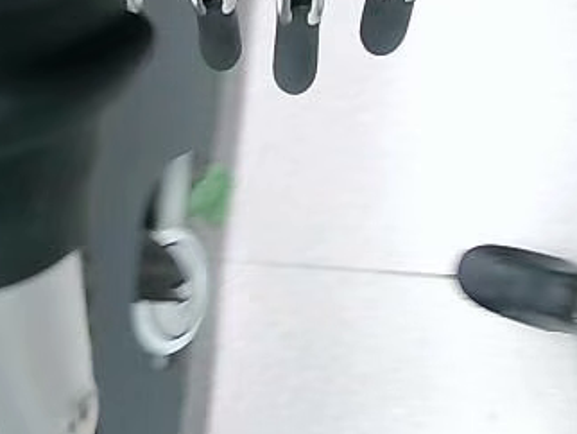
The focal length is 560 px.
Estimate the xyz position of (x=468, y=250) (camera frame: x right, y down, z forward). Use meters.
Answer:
(0.177, 0.032, 0.594)

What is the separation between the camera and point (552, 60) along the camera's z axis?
0.60 m

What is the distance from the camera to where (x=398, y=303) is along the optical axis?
606 mm

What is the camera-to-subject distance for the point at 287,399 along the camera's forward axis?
24.52 inches

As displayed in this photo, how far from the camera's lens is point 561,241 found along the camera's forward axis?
573 mm

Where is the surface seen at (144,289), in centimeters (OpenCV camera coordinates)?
(-14.5, 7.3, 55.8)

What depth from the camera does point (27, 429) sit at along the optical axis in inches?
2.78

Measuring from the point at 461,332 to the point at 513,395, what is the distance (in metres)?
0.07

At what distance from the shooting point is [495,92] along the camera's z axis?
611 mm

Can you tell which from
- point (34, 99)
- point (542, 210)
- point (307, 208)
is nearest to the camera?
point (34, 99)

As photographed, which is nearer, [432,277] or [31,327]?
[31,327]

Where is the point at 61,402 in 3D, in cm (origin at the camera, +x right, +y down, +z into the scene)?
(-3.0, 2.4, 7.3)

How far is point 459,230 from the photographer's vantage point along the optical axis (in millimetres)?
601

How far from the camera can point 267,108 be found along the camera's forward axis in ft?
2.27

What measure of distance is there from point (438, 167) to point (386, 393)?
0.24m

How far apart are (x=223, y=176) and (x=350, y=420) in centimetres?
30.8

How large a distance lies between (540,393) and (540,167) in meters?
0.21

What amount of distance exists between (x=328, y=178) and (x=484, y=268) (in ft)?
0.62

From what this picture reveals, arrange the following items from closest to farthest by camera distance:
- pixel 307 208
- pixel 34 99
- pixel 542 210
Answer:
pixel 34 99
pixel 542 210
pixel 307 208

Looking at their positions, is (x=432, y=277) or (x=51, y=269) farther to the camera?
(x=432, y=277)

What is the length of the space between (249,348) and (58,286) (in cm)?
59.7

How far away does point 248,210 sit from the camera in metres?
0.68
